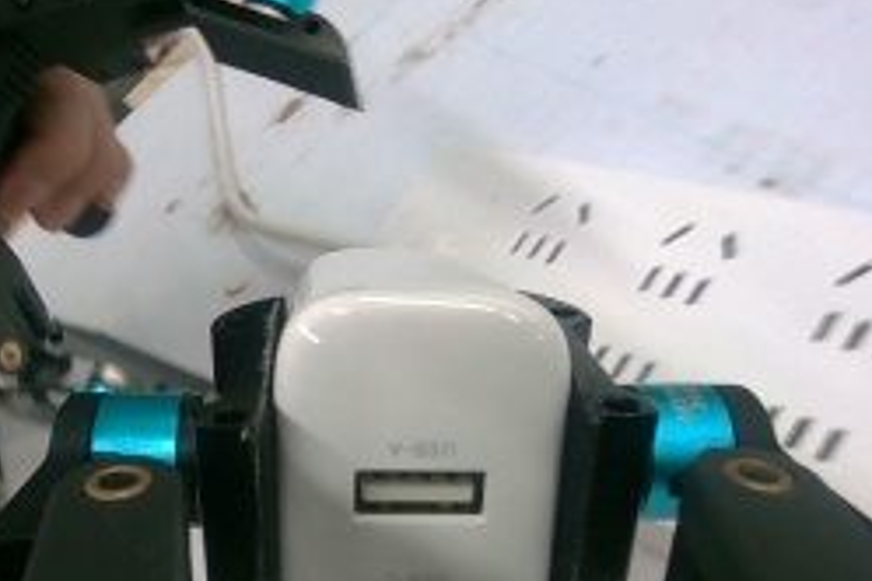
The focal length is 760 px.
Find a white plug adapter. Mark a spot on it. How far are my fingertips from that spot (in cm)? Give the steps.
Where the fingertips would meet: at (392, 442), depth ≈ 11.2 cm
White plug adapter: at (421, 355), depth ≈ 8.5 cm
Ahead = object depth - fingertip depth = 8.5 - 11.2 = -2.7 cm
Right of the fingertips ≈ 0.1 cm
Down from the fingertips ≈ -1.1 cm
Straight-line distance = √(ahead² + right² + down²) = √((-2.7)² + 0.1² + (-1.1)²) = 2.9 cm
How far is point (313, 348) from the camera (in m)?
0.085
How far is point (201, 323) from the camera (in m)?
0.339
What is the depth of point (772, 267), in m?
0.177
